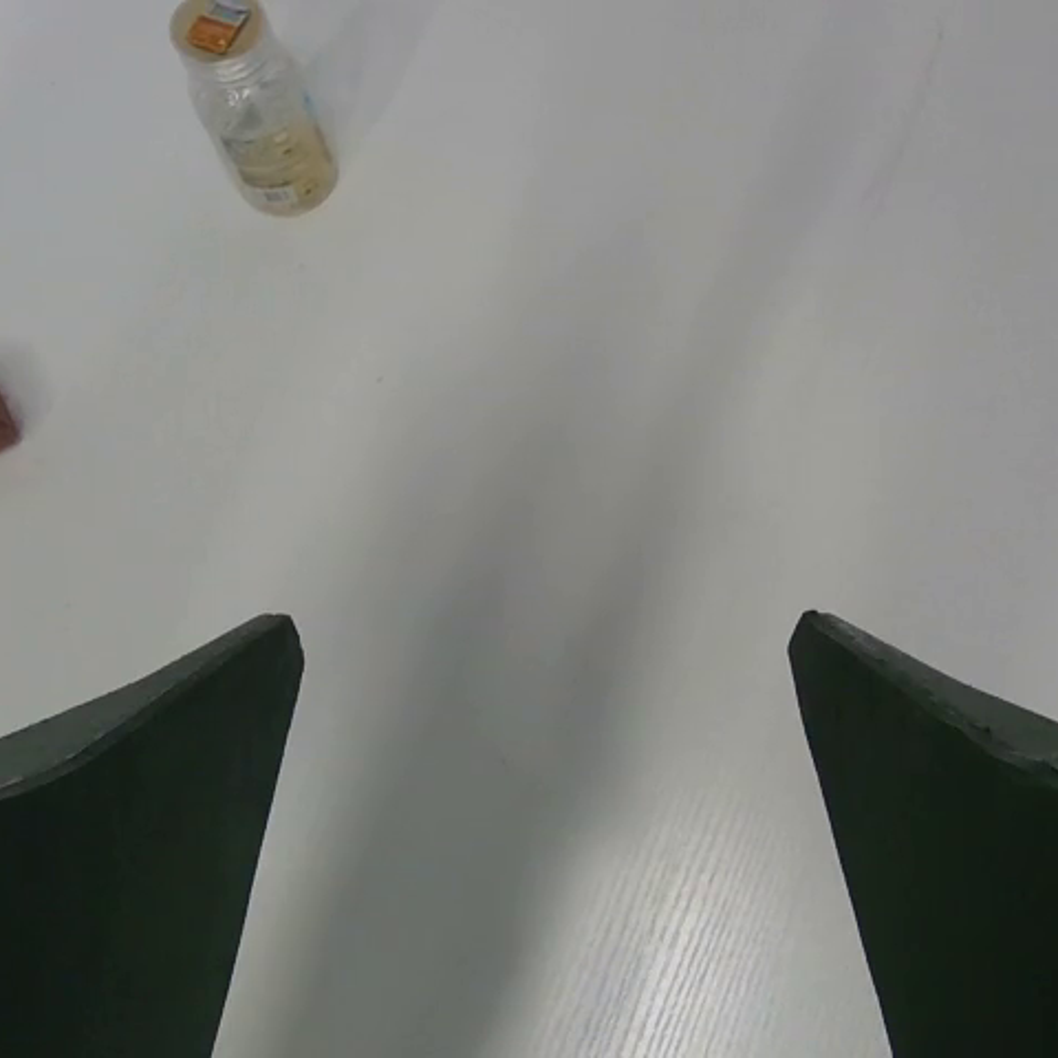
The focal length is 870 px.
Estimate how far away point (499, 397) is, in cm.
39.7
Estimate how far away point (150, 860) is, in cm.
9.5
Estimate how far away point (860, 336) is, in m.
0.400
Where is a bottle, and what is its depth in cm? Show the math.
Pixel: (243, 76)
Edges: (203, 122), (302, 85)
Apparent size = sqrt((302 - 203)^2 + (122 - 85)^2) = 106 px
Physical size: about 4.6 cm
Depth = focal length * physical size / apparent size = 870 * 4.6 / 106 = 37.8 cm
